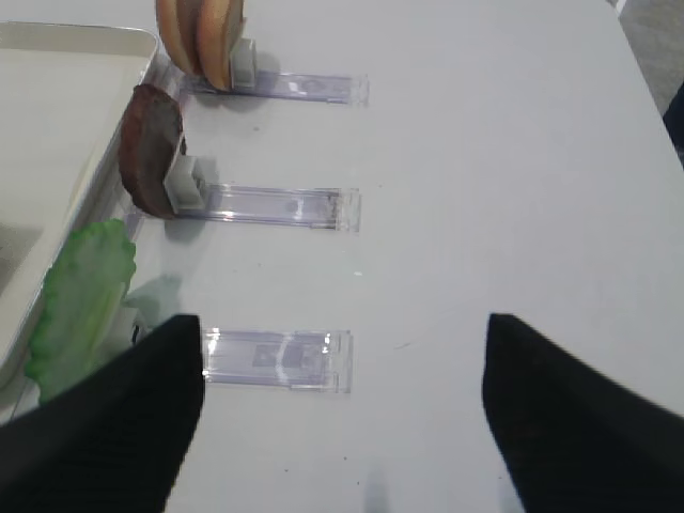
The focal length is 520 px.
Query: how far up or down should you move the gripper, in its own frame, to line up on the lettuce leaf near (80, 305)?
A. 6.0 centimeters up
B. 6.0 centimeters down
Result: B. 6.0 centimeters down
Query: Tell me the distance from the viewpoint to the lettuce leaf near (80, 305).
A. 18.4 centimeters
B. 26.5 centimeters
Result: B. 26.5 centimeters
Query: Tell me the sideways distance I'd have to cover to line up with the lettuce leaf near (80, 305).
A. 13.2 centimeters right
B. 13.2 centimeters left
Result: B. 13.2 centimeters left
